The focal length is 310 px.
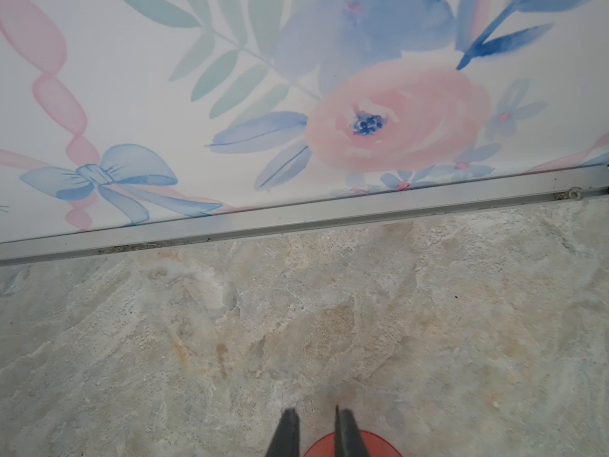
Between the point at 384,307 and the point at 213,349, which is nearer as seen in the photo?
the point at 384,307

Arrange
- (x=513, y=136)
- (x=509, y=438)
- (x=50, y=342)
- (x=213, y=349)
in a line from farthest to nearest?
(x=50, y=342) > (x=213, y=349) > (x=513, y=136) > (x=509, y=438)

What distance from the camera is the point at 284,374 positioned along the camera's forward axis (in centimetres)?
28.7

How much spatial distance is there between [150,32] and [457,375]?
0.309m

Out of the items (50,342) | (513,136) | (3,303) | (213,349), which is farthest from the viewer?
(3,303)

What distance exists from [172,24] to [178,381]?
276mm

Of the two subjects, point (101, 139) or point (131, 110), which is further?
point (101, 139)

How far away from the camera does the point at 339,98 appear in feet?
0.752

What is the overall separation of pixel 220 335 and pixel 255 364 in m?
0.046

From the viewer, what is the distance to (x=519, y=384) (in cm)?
23.4

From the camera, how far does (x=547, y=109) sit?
23.8 centimetres

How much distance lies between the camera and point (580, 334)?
0.236 metres

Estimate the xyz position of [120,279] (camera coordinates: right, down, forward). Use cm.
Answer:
(-20.1, 5.4, 35.7)

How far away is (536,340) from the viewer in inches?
9.52

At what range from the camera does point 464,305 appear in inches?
10.38

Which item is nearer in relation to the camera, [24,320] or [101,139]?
[101,139]

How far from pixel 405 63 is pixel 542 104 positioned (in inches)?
4.76

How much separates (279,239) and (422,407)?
0.650 ft

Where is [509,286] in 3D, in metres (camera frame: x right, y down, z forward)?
(0.179, 0.048, 0.260)

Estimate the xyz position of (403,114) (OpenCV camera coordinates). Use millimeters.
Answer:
(77, -81, 242)

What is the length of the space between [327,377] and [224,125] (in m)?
0.218

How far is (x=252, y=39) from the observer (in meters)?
0.192

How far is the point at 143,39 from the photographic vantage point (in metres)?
0.192
